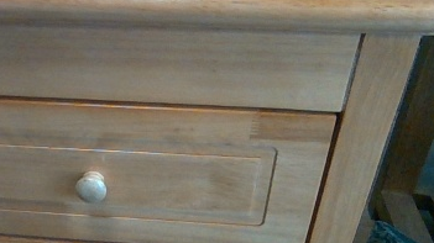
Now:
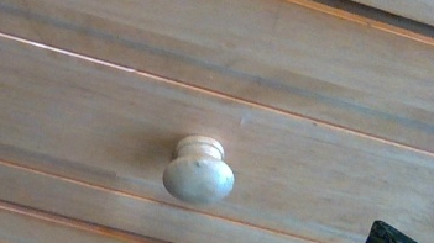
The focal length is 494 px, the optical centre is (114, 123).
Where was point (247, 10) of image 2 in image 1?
[80, 113]
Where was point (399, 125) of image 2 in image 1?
[164, 145]
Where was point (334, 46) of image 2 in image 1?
[117, 119]
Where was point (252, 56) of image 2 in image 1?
[91, 130]
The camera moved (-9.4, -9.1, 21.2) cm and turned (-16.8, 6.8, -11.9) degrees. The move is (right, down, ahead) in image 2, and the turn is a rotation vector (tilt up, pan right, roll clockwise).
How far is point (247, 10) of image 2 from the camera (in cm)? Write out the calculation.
Match in image 1: (80, 113)
Lens distortion: small
Corrected for the turn = (80, 113) rotated by (16.8, -6.8, 11.9) degrees = (36, -51)
Parallax in x = 36 - 247 = -211 px
Pixels from centre = 36 - 114 = -78 px
Depth = (focal length · move right - pixels from centre · move ahead) / parallax = (494 · (-9.4) - (-78) · 21.2) / (-211) = (-4643.6 - (-1653.6)) / (-211) = -2990 / (-211) = 14.2 cm
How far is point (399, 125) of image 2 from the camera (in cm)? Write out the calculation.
Match in image 1: (164, 145)
Lens distortion: small
Corrected for the turn = (164, 145) rotated by (16.8, -6.8, 11.9) degrees = (115, 3)
Parallax in x = 115 - 399 = -284 px
Pixels from centre = 115 - 114 = 1 px
Depth = (focal length · move right - pixels from centre · move ahead) / parallax = (494 · (-9.4) - 1 · 21.2) / (-284) = (-4643.6 - 21.2) / (-284) = -4664.8 / (-284) = 16.4 cm
